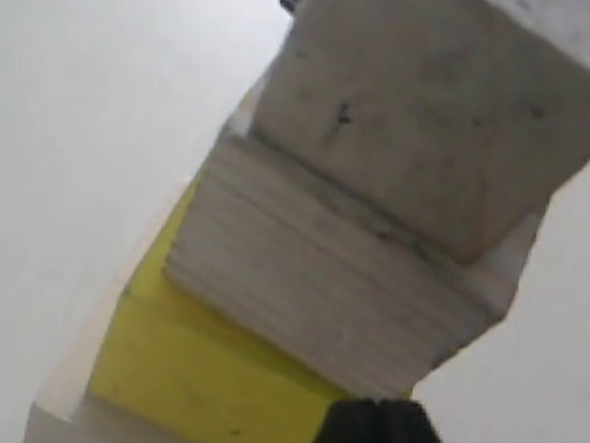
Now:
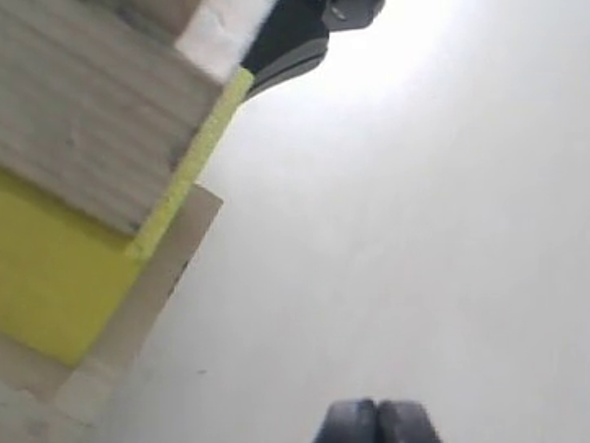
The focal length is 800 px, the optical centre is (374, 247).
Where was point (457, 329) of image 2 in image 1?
[581, 420]
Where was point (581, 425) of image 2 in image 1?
out of view
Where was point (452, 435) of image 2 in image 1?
out of view
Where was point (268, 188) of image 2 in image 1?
hidden
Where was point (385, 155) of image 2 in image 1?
hidden
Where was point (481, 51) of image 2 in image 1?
hidden
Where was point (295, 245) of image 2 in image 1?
hidden
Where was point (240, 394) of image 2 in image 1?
out of view
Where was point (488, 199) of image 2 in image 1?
out of view
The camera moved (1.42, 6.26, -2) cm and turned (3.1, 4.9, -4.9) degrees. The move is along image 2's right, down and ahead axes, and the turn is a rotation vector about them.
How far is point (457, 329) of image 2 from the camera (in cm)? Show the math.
Match in image 1: (581, 420)
Lens distortion: small
Corrected for the turn = (581, 420) rotated by (-3.1, -4.9, 4.9) degrees = (495, 477)
Parallax in y = 477 - 329 = 148 px
Pixels from centre = 477 - 247 = 230 px
Depth = (focal length * move down - pixels from centre * move ahead) / parallax = (800 * 6.26 - 230 * (-2)) / 148 = (5008 - (-460)) / 148 = 5468 / 148 = 36.9 cm
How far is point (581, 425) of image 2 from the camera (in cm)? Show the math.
Match in image 1: out of view, so can't triangulate
Estimated depth ≈ 38.6 cm
